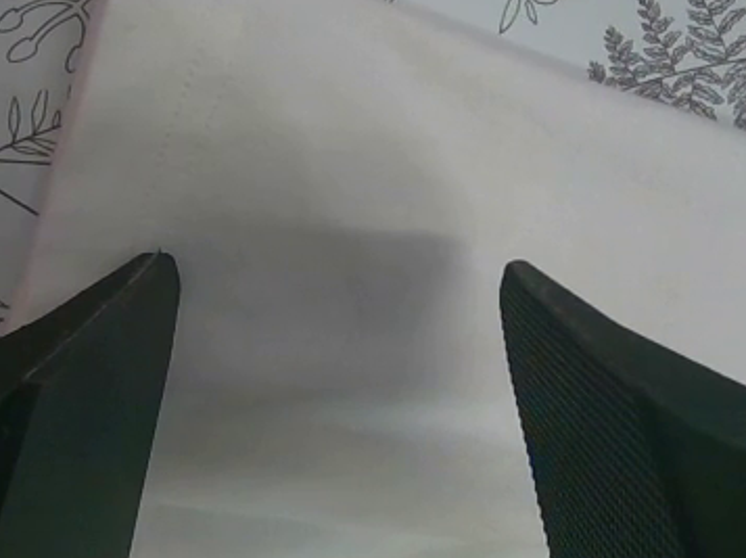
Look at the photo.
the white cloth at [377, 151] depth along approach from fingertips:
3 cm
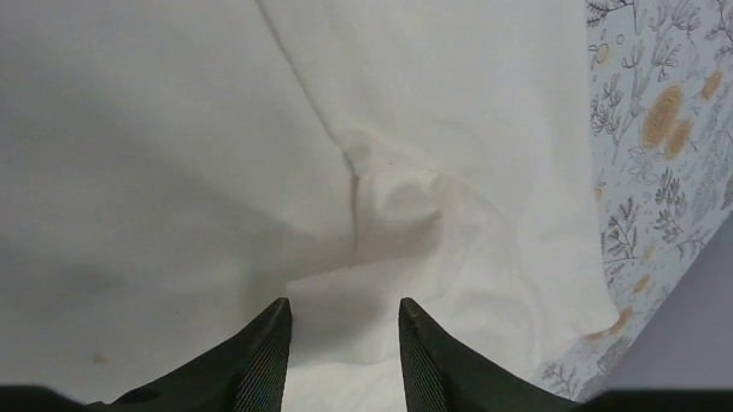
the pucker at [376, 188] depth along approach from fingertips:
5 cm
